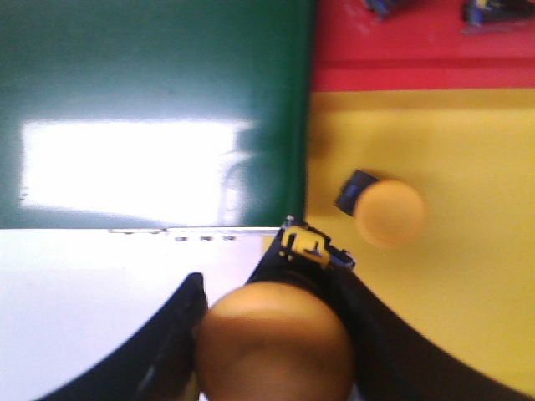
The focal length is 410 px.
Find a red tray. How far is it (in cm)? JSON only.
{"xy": [419, 49], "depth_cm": 28.6}
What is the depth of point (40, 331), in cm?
31.5
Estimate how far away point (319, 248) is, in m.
0.12
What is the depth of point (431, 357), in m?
0.07
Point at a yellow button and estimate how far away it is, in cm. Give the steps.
Position in the image: (389, 215)
Opposite edges: (357, 229), (422, 197)
Apparent size = √((422 − 357)² + (229 − 197)²) = 72 px
True size ≈ 3.8 cm
Depth = focal length × true size ÷ apparent size = 410 × 3.8 ÷ 72 = 21.6 cm
